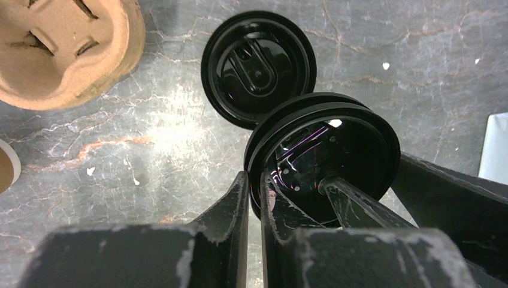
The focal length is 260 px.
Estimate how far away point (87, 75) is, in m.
0.167
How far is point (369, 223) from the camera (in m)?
0.127
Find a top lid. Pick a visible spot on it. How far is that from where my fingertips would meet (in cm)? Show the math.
Where the fingertips would meet: pixel (254, 177), depth ≈ 14.9 cm
Top lid: pixel (258, 63), depth ≈ 21.1 cm
Forward = object depth − fingertip depth = 21.1 − 14.9 = 6.2 cm
Right of the fingertips ≈ 0.2 cm
Down from the fingertips ≈ -8.5 cm
Total distance = √(forward² + right² + down²) = √(6.2² + 0.2² + (-8.5)²) = 10.5 cm
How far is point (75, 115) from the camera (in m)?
0.253
